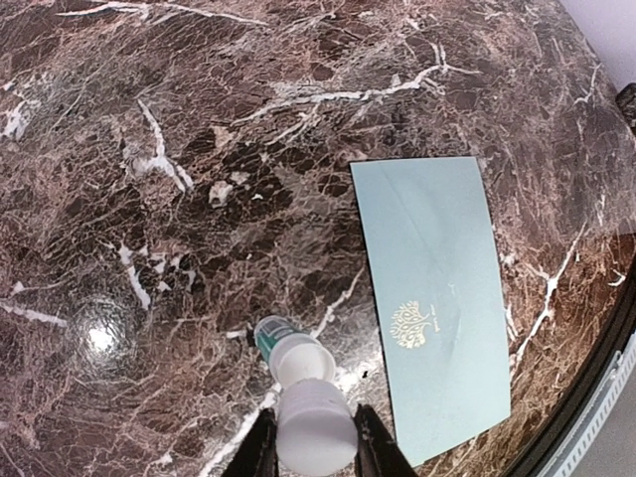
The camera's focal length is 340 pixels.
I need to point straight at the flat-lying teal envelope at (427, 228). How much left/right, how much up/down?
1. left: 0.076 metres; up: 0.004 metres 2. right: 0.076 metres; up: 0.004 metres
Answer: 2
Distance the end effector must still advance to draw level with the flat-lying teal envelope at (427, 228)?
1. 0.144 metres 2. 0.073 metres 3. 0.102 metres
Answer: 1
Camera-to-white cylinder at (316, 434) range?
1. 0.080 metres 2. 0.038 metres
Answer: 1
